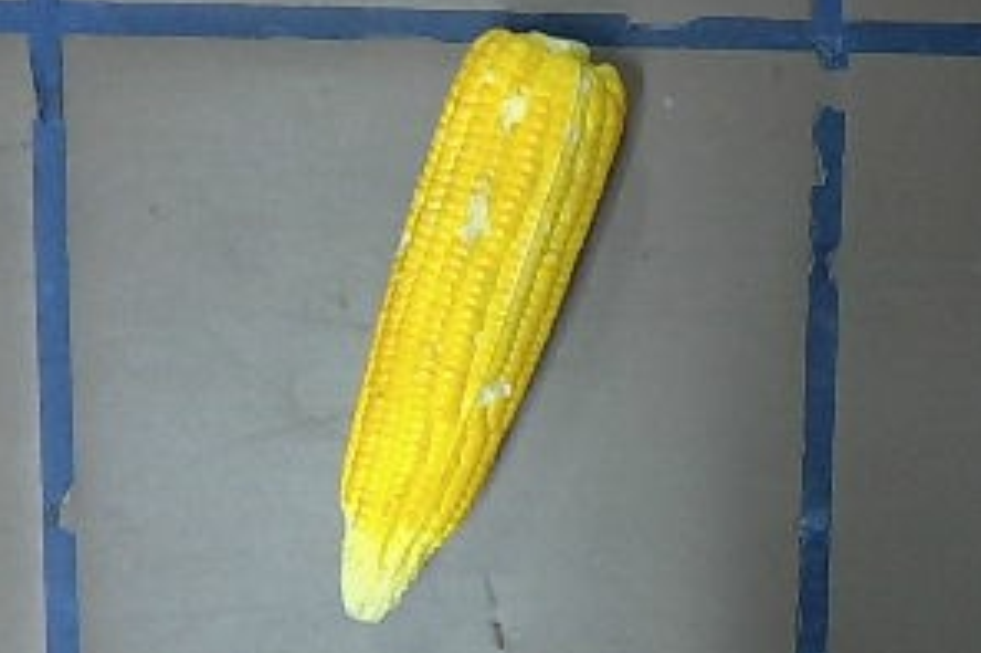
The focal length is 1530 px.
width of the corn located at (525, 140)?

Approximately 5 centimetres.

